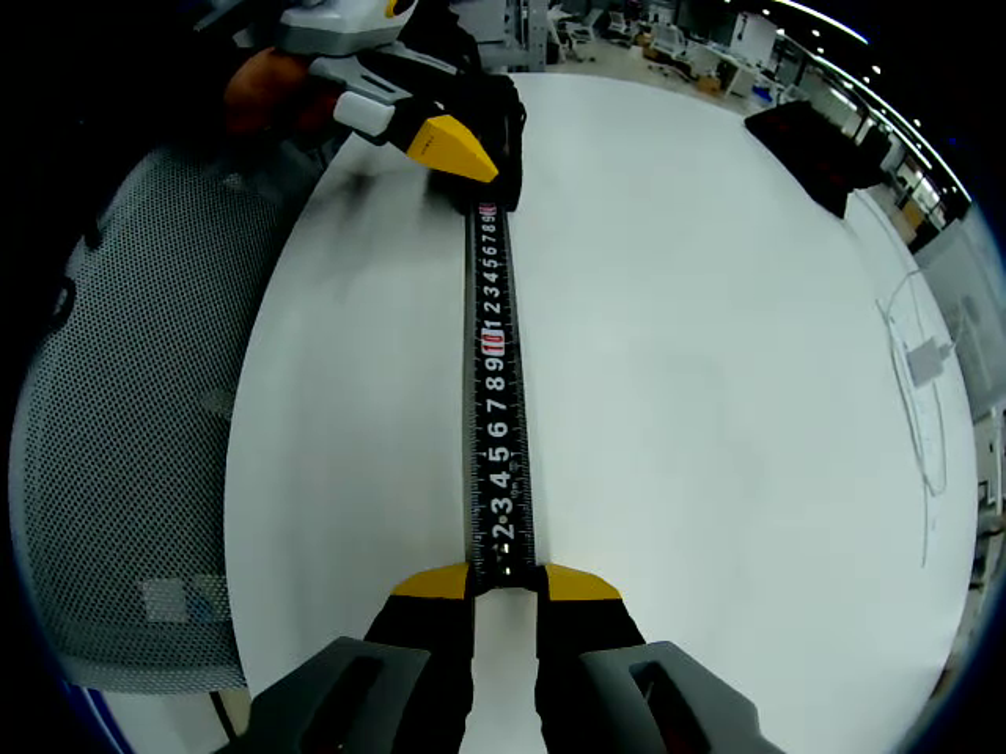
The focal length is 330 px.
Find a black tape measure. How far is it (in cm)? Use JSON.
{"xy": [500, 517], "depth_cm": 11.1}
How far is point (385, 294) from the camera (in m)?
0.169
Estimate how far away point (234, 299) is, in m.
0.179
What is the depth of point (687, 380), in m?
0.149
